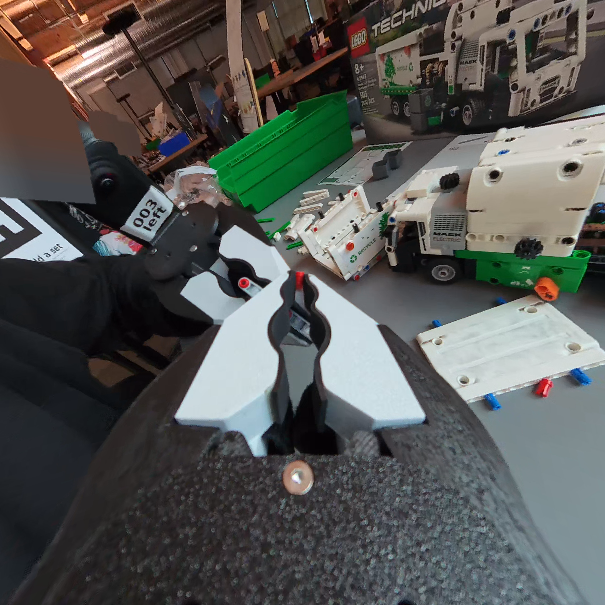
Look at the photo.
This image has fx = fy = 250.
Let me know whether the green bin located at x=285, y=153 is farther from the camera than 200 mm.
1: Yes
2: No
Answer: 1
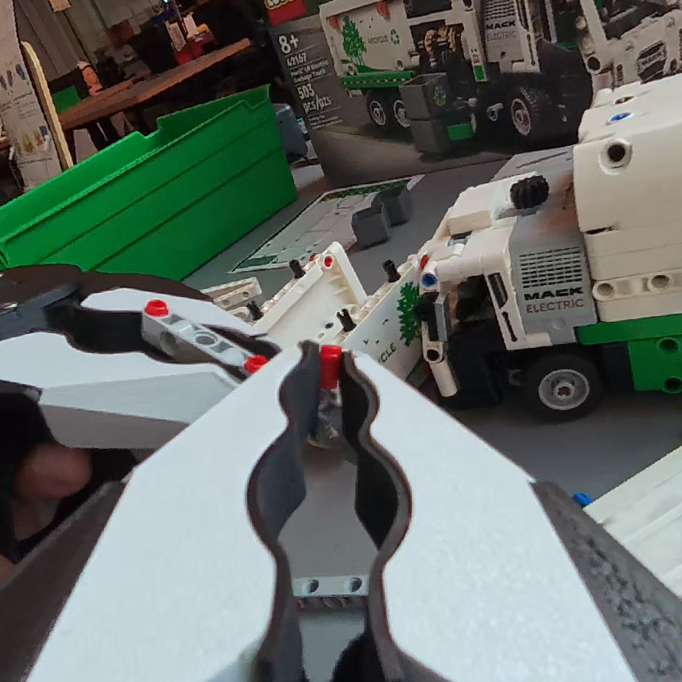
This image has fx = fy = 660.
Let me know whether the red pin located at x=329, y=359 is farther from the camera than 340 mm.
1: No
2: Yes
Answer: 1
